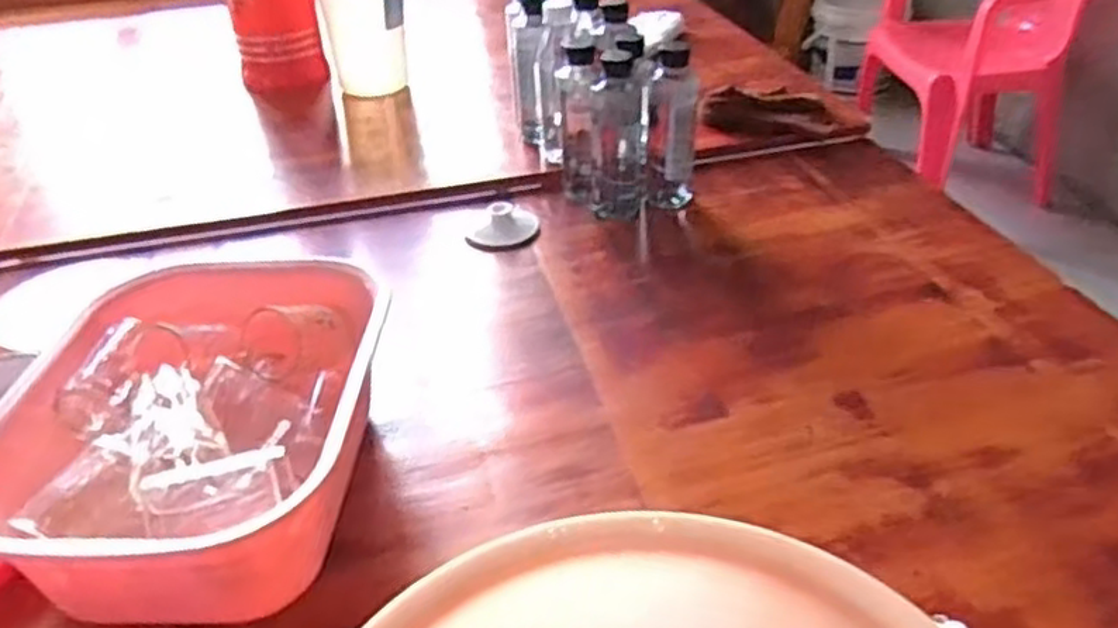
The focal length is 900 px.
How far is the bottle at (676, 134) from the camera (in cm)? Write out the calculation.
Edges: (676, 38), (672, 209)
Real size ≈ 18.6 cm
Apparent size = √((676 - 672)² + (209 - 38)²) = 171 px
Depth = focal length · real size / apparent size = 900 · 18.6 / 171 = 97.9 cm
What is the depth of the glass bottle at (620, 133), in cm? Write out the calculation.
Edges: (619, 49), (618, 219)
Real size ≈ 18.2 cm
Apparent size = √((619 - 618)² + (219 - 49)²) = 170 px
Depth = focal length · real size / apparent size = 900 · 18.2 / 170 = 96.4 cm
